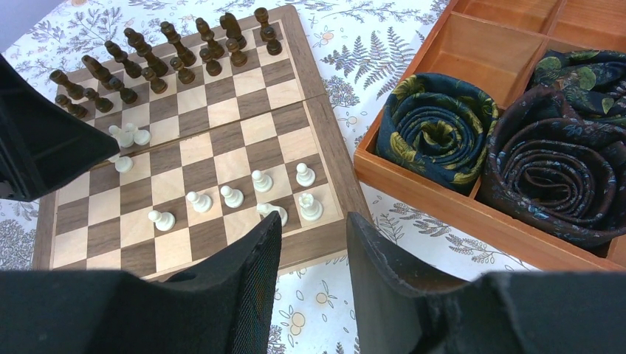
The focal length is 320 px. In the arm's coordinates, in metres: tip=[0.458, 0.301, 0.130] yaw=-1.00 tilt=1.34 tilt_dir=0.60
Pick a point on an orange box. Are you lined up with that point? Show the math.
Orange box: at (413, 184)
Spot straight below the gripper: (338, 269)
Error right in the image ≈ 0.061 m
Error up in the image ≈ 0.050 m
Image right, in the arm's axes = (cos(yaw), sin(yaw)) = (cos(-1.00), sin(-1.00)) = (0.540, -0.841)
Image up, in the arm's axes = (-sin(yaw), cos(yaw)) = (0.841, 0.540)
Move = error right × image right + error up × image up = 0.061 × (0.540, -0.841) + 0.050 × (0.841, 0.540) = (0.075, -0.024) m
Goal = tip + move = (0.458, 0.301) + (0.075, -0.024) = (0.533, 0.277) m
Length of the move = √(0.075² + (-0.024)²) = 0.079 m
Lined up (within 0.02 m)? 0.079 ≥ 0.02, so no
